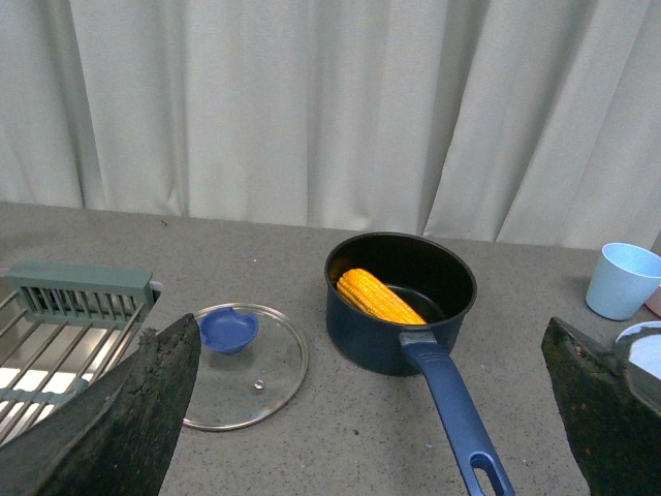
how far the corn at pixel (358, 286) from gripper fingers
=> About 39.4 cm
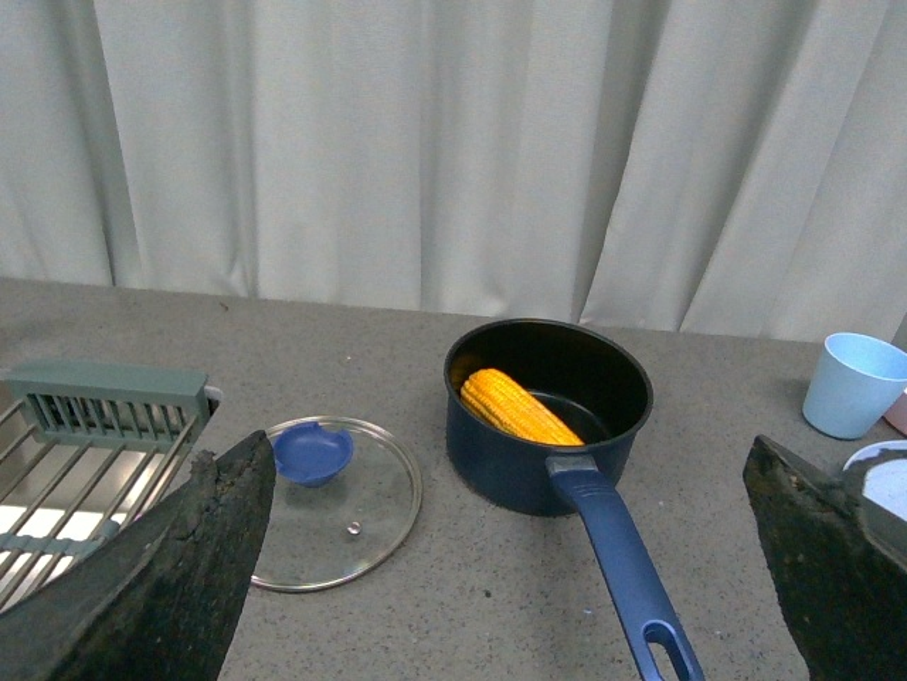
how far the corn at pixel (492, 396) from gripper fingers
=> About 39.0 cm
